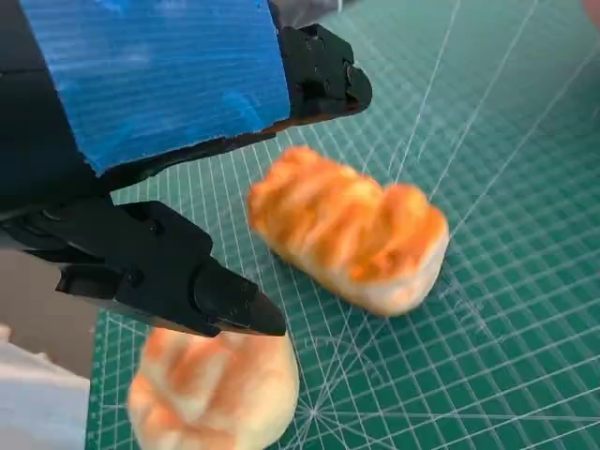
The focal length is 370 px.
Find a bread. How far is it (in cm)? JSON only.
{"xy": [221, 393], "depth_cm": 14.4}
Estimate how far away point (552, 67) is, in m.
0.237
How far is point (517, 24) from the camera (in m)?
0.272
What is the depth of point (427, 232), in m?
0.155
